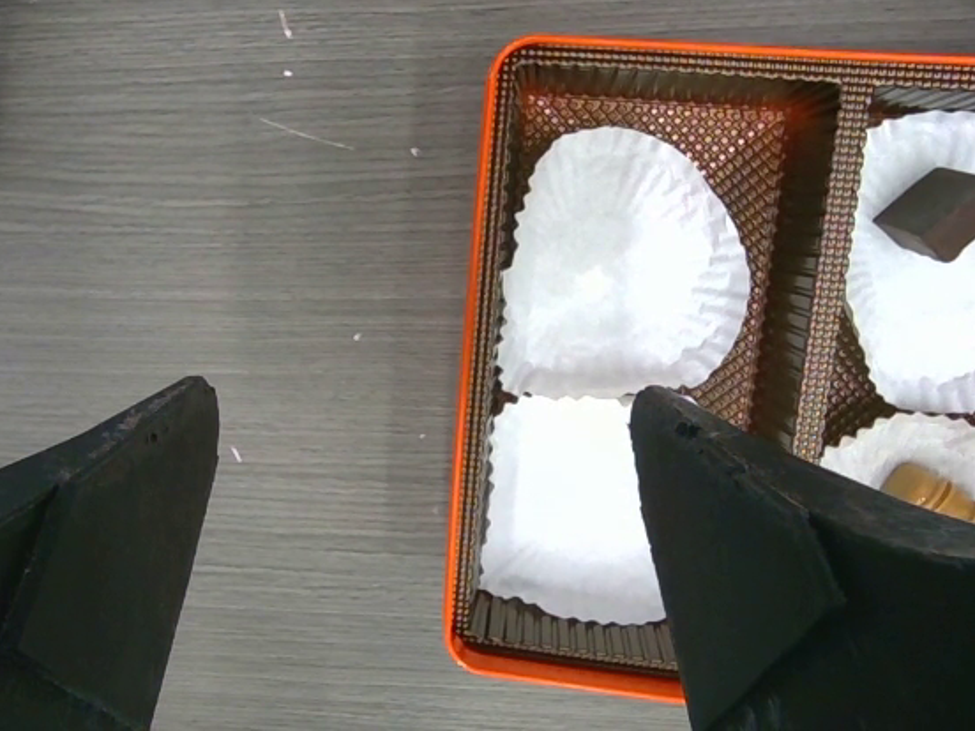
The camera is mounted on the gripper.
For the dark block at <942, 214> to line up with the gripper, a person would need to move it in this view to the left.
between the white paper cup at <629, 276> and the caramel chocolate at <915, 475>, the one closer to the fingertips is the white paper cup.
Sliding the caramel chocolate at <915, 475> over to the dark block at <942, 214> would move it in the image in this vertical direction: up.
